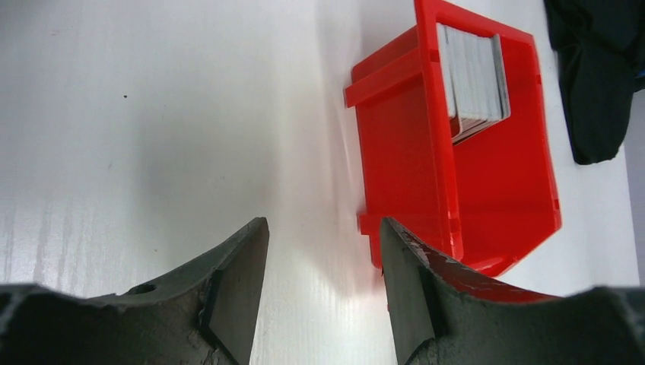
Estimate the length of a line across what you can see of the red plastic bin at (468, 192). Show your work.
True span ≈ 12.9 cm
Edges: (361, 148), (544, 128)
Span in pixels = √((544 - 361)² + (148 - 128)²) = 184 px
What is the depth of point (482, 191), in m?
0.26
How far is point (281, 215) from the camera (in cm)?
20.1
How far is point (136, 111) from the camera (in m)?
0.17
